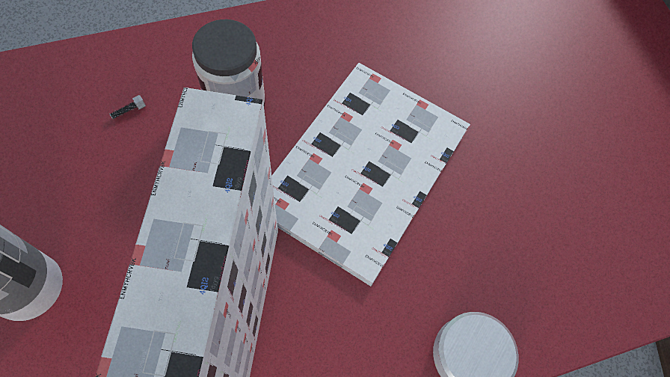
Input: Say how far the jar @ (x=228, y=59) is from the bolt @ (x=131, y=105).
(1) 176 millimetres (2) 348 millimetres
Output: 1
Input: Say how far point (x=236, y=136) is from the book @ (x=363, y=171).
(1) 311 millimetres (2) 156 millimetres (3) 78 millimetres
Output: 1
Input: Say how far point (x=442, y=351) is from point (x=235, y=75).
(1) 696 millimetres (2) 1303 millimetres (3) 2441 millimetres (4) 372 millimetres
Output: 4
Input: Say how far point (x=292, y=149) is from point (x=267, y=63).
(1) 97 millimetres (2) 147 millimetres
Output: 2
Input: Say how far point (x=301, y=328) is from point (x=564, y=102).
(1) 469 millimetres (2) 963 millimetres (3) 229 millimetres (4) 112 millimetres
Output: 1
